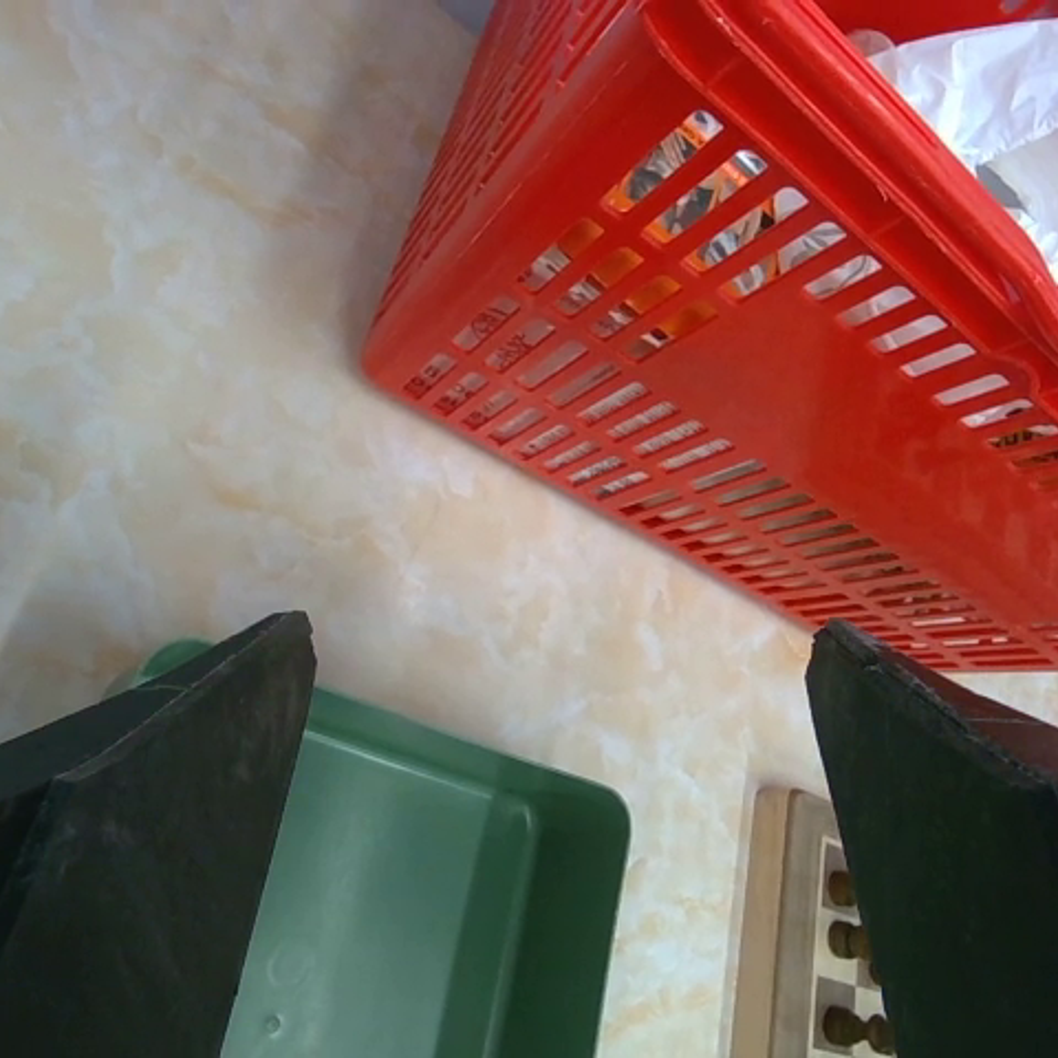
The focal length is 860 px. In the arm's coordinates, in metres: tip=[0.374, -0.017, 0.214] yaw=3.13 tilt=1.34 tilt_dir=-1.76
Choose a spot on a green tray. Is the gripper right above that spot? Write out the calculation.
Green tray: pixel (437, 913)
Spot straight below the gripper: (215, 764)
Error right in the picture ≈ 0.091 m
Error up in the picture ≈ -0.047 m
Picture right, in the arm's axes = (cos(yaw), sin(yaw)) = (cos(3.13), sin(3.13)) = (-1.000, 0.012)
Picture up, in the arm's axes = (-sin(yaw), cos(yaw)) = (-0.012, -1.000)
Move = error right · picture right + error up · picture up = 0.091 · (-1.000, 0.012) + (-0.047) · (-0.012, -1.000) = (-0.090, 0.048) m
Target = tip + move = (0.374, -0.017) + (-0.090, 0.048) = (0.284, 0.031) m
Length of the move = √((-0.090)² + 0.048²) = 0.102 m
Lined up (within 0.02 m)? 0.102 ≥ 0.02, so no
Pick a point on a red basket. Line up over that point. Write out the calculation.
Red basket: pixel (814, 450)
Spot straight below the gripper: (215, 764)
Error right in the picture ≈ 0.161 m
Error up in the picture ≈ 0.114 m
Picture right, in the arm's axes = (cos(yaw), sin(yaw)) = (cos(3.13), sin(3.13)) = (-1.000, 0.012)
Picture up, in the arm's axes = (-sin(yaw), cos(yaw)) = (-0.012, -1.000)
Move = error right · picture right + error up · picture up = 0.161 · (-1.000, 0.012) + 0.114 · (-0.012, -1.000) = (-0.162, -0.112) m
Target = tip + move = (0.374, -0.017) + (-0.162, -0.112) = (0.212, -0.129) m
Length of the move = √((-0.162)² + (-0.112)²) = 0.197 m
Lined up to begin with (within 0.02 m)? 0.197 ≥ 0.02, so no
